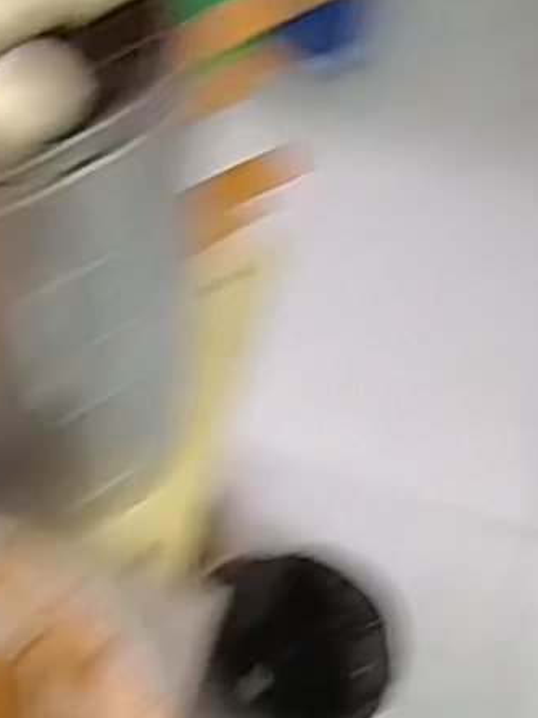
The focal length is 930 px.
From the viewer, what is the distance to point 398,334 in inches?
66.80

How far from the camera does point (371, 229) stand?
1837 mm

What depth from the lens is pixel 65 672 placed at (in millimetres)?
482

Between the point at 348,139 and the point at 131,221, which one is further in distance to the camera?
the point at 348,139

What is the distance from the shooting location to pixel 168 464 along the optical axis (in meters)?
0.718

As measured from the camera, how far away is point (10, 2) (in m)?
0.470

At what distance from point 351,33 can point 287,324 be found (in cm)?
60.3

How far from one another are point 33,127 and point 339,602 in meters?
0.872

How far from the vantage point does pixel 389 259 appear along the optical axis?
5.730 feet

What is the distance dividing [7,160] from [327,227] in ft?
4.569

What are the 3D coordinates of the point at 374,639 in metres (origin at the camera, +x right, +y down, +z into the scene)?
(0.135, 0.362, 1.171)

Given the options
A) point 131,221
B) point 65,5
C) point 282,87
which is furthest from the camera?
point 282,87

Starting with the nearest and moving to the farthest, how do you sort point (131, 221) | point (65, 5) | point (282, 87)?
1. point (65, 5)
2. point (131, 221)
3. point (282, 87)

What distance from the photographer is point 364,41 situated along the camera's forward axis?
1882mm

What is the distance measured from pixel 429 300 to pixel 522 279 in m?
0.175

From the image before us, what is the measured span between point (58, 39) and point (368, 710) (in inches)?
37.72

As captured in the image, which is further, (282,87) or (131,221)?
(282,87)

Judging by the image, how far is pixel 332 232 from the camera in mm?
1812

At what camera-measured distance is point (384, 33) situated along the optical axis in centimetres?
189.2

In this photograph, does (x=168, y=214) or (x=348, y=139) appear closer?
(x=168, y=214)

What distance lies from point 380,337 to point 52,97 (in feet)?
4.189

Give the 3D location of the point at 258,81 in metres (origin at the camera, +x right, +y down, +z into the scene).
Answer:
(-0.025, -0.513, 1.809)

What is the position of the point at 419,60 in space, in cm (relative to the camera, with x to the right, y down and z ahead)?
(29.0, -58.0, 193.9)
